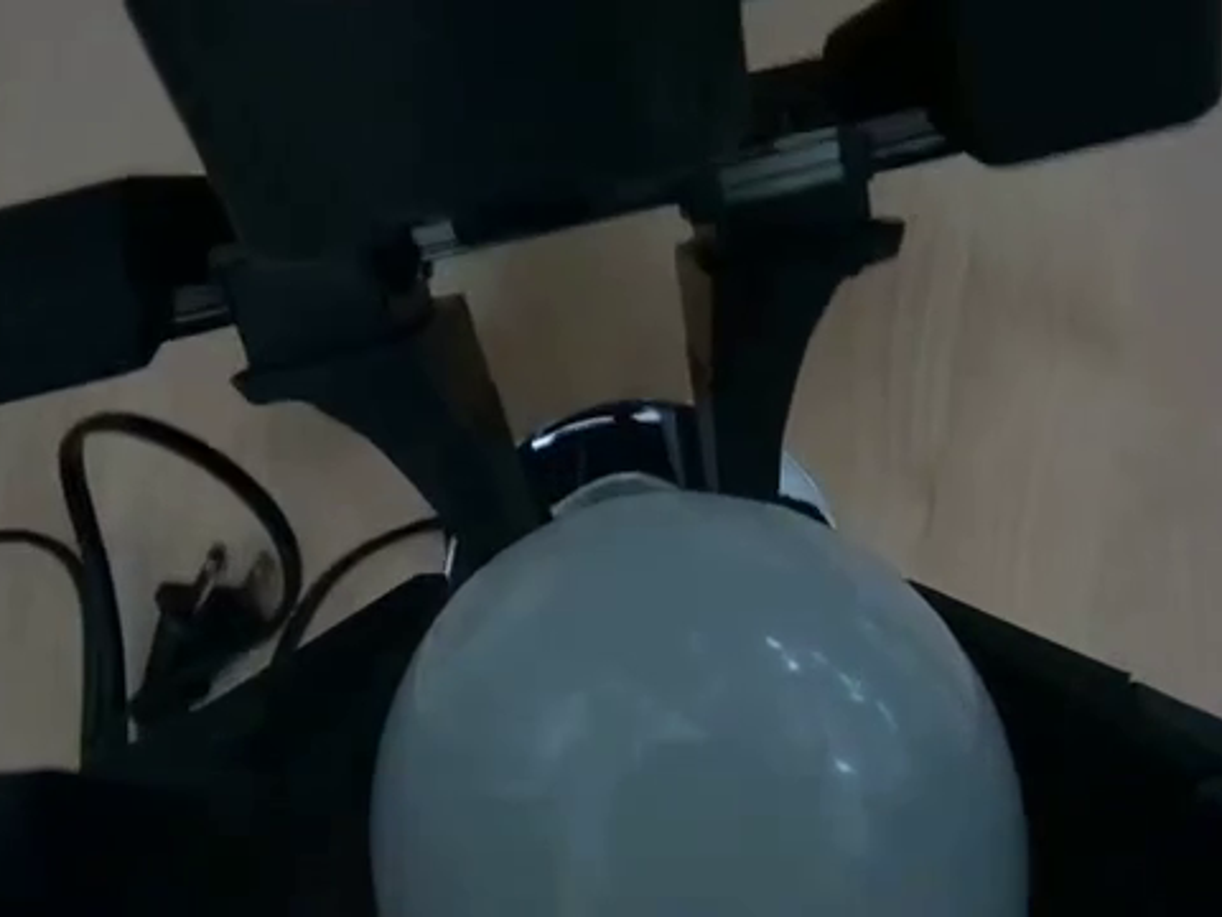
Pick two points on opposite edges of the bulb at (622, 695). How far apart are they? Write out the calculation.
Real size ≈ 5.3 cm
Opposite edges: (398, 695), (986, 695)
Size in the image = 986 - 398 = 588 px
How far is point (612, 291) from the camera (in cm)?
21.4
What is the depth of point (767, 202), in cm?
11.7
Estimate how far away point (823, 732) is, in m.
0.066
